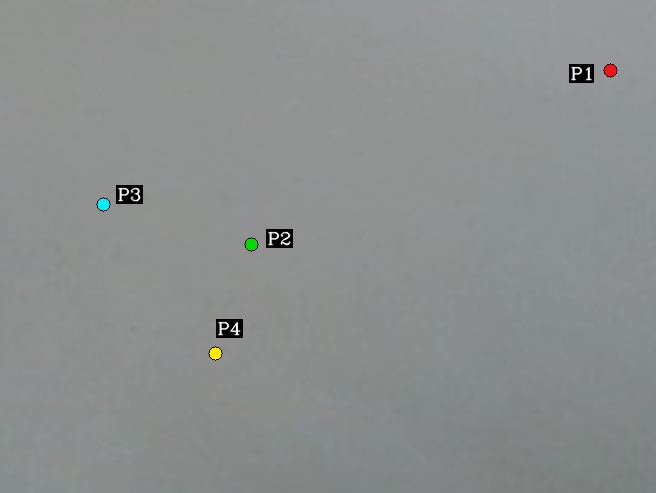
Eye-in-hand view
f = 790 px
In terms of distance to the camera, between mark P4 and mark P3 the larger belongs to mark P3.
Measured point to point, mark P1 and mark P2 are 0.170 m apart.
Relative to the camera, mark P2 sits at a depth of 0.239 m.
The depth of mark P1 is 0.315 m.
